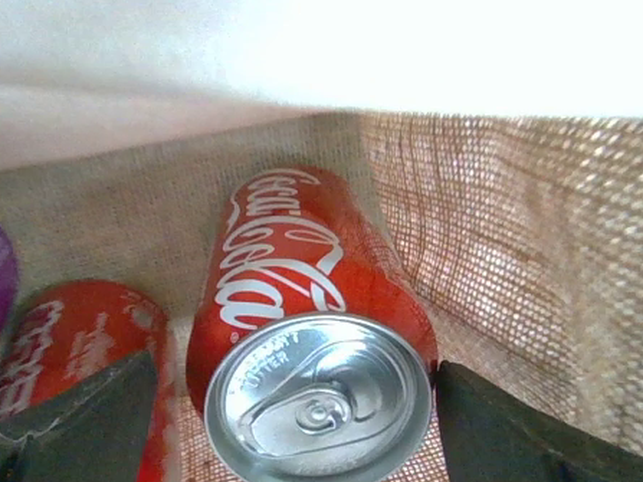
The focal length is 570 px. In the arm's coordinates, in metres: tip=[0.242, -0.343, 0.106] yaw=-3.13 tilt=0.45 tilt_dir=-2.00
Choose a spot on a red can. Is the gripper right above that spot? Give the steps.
Red can: pixel (298, 251)
Spot straight below the gripper: (292, 357)
Gap right in the picture: about 0.002 m
Gap up in the picture: about 0.030 m
Picture right, in the arm's axes = (cos(yaw), sin(yaw)) = (cos(-3.13), sin(-3.13)) = (-1.000, -0.012)
Picture up, in the arm's axes = (-sin(yaw), cos(yaw)) = (0.012, -1.000)
Move = gap right * picture right + gap up * picture up = 0.002 * (-1.000, -0.012) + 0.030 * (0.012, -1.000) = (-0.002, -0.030) m
Goal = tip + move = (0.242, -0.343) + (-0.002, -0.030) = (0.240, -0.373) m
Length of the move = sqrt((-0.002)^2 + (-0.030)^2) = 0.030 m
Lined up (within 0.02 m)? 0.030 >= 0.02, so no
